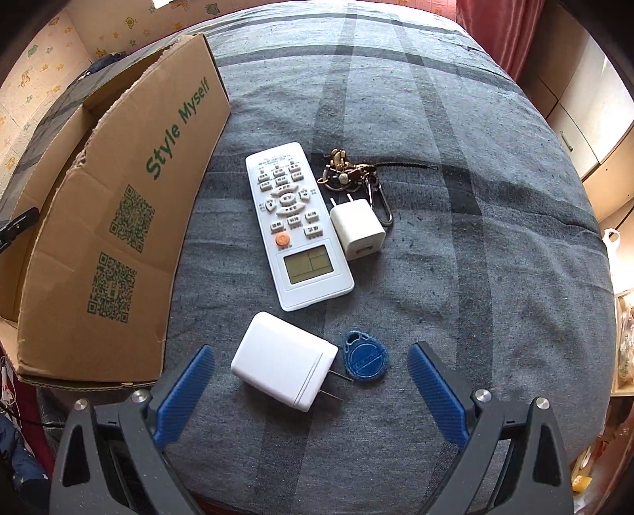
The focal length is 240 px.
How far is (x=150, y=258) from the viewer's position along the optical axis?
134mm

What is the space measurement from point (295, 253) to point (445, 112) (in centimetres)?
24.0

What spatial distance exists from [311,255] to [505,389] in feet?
0.549

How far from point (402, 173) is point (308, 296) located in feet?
0.422

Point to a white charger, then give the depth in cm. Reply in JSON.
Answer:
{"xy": [283, 370], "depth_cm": 12.1}

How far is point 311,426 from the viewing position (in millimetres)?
128

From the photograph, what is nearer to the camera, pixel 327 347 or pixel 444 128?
pixel 327 347

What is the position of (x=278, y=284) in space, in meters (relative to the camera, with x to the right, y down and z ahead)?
(-0.021, 0.006, 0.149)

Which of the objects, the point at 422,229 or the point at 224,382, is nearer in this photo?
the point at 224,382

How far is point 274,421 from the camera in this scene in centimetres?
13.0

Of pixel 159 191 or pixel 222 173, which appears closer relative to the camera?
pixel 159 191

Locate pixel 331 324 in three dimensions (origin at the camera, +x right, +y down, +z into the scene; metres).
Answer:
(0.011, 0.030, 0.148)

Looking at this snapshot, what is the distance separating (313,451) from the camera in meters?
0.122

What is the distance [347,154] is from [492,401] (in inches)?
7.88

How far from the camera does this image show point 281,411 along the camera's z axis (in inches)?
5.21

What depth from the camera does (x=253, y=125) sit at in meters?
0.212

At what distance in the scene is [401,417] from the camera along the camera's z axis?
0.407 ft

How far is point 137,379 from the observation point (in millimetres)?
113

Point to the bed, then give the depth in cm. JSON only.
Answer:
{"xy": [455, 237], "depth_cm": 15.6}
